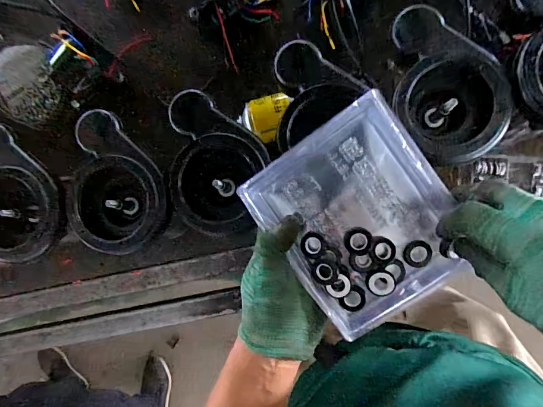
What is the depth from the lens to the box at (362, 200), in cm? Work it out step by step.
Edges: (306, 136), (425, 295)
Physical size across the line of sight: about 18.1 cm
Size in the image = sqrt((425 - 306)^2 + (295 - 136)^2) = 199 px
Focal length: about 370 px
Depth = focal length * physical size / size in the image = 370 * 18.1 / 199 = 33.7 cm
